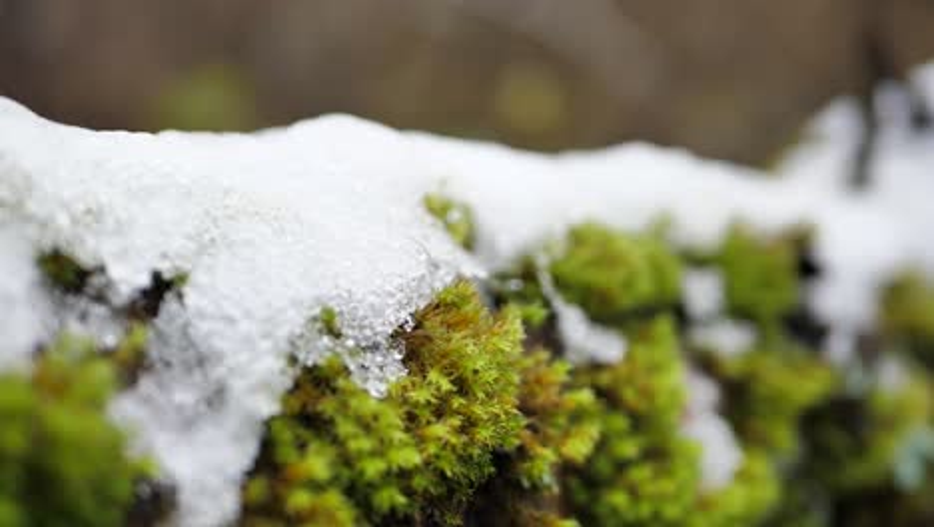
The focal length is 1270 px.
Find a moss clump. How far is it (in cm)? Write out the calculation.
Position in the image: (615, 272)
Edges: (553, 260), (679, 286)
Size in the image = √((679 - 553)² + (286 - 260)²) = 129 px
Real size ≈ 2.6 cm
Depth = focal length · real size / size in the image = 1270 · 2.6 / 129 = 25.6 cm
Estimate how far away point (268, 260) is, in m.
0.20
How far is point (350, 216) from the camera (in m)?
0.22
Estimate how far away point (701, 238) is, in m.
0.30
